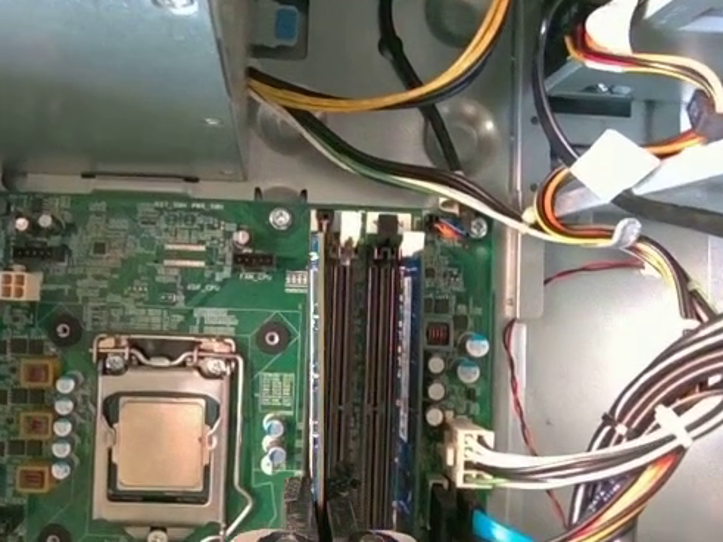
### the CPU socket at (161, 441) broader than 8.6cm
No.

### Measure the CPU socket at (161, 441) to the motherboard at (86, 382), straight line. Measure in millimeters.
34mm.

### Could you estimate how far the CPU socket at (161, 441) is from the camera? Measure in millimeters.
204mm.

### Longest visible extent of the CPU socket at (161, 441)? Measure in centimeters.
6.6cm.

